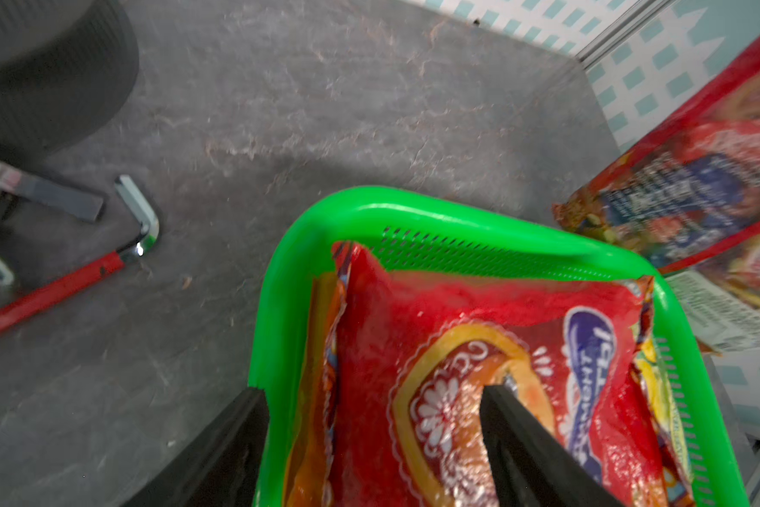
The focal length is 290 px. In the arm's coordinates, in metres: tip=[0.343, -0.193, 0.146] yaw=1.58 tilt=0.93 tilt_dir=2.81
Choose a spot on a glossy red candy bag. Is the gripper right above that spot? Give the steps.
Glossy red candy bag: pixel (435, 336)
Spot straight below the gripper: (341, 398)
Error right in the picture: about 0.031 m
Error up in the picture: about 0.022 m
Picture right, in the arm's axes = (cos(yaw), sin(yaw)) = (cos(1.58), sin(1.58)) = (-0.009, 1.000)
Picture up, in the arm's axes = (-sin(yaw), cos(yaw)) = (-1.000, -0.009)
Move = error right * picture right + error up * picture up = 0.031 * (-0.009, 1.000) + 0.022 * (-1.000, -0.009) = (-0.022, 0.031) m
Goal = tip + move = (0.343, -0.193) + (-0.022, 0.031) = (0.321, -0.162) m
Distance to move = sqrt((-0.022)^2 + 0.031^2) = 0.038 m
Lined up (within 0.02 m)? 0.038 >= 0.02, so no
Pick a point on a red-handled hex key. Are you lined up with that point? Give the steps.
Red-handled hex key: pixel (61, 289)
Spot straight below the gripper: (341, 398)
Error right in the picture: about -0.139 m
Error up in the picture: about 0.050 m
Picture right, in the arm's axes = (cos(yaw), sin(yaw)) = (cos(1.58), sin(1.58)) = (-0.009, 1.000)
Picture up, in the arm's axes = (-sin(yaw), cos(yaw)) = (-1.000, -0.009)
Move = error right * picture right + error up * picture up = -0.139 * (-0.009, 1.000) + 0.050 * (-1.000, -0.009) = (-0.049, -0.139) m
Goal = tip + move = (0.343, -0.193) + (-0.049, -0.139) = (0.294, -0.332) m
Distance to move = sqrt((-0.049)^2 + (-0.139)^2) = 0.147 m
Lined up (within 0.02 m)? 0.147 >= 0.02, so no
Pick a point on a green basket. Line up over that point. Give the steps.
Green basket: pixel (421, 232)
Spot straight below the gripper: (341, 398)
Error right in the picture: about 0.058 m
Error up in the picture: about 0.087 m
Picture right, in the arm's axes = (cos(yaw), sin(yaw)) = (cos(1.58), sin(1.58)) = (-0.009, 1.000)
Picture up, in the arm's axes = (-sin(yaw), cos(yaw)) = (-1.000, -0.009)
Move = error right * picture right + error up * picture up = 0.058 * (-0.009, 1.000) + 0.087 * (-1.000, -0.009) = (-0.088, 0.057) m
Goal = tip + move = (0.343, -0.193) + (-0.088, 0.057) = (0.255, -0.136) m
Distance to move = sqrt((-0.088)^2 + 0.057^2) = 0.105 m
Lined up before the move (within 0.02 m)? 0.105 >= 0.02, so no
